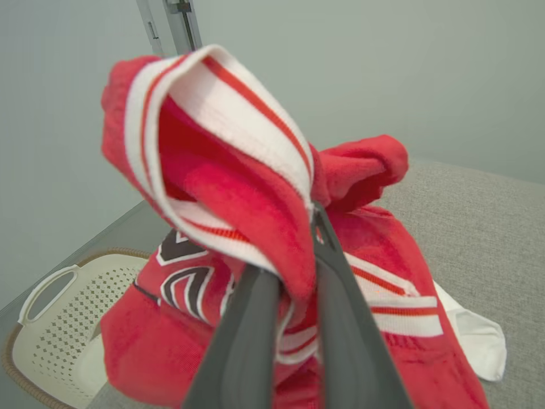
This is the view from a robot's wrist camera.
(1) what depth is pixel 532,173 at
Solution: Pixel 532,173 sits 0.498 m from the camera.
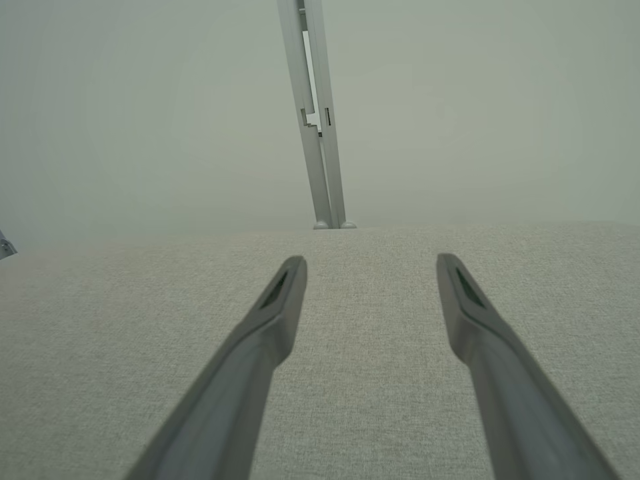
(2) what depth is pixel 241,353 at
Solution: Pixel 241,353 sits 0.075 m from the camera.
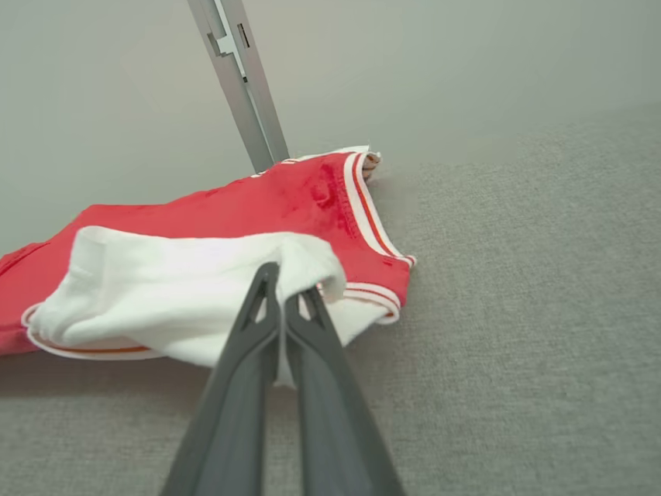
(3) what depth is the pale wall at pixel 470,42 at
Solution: The pale wall at pixel 470,42 sits 0.575 m from the camera.
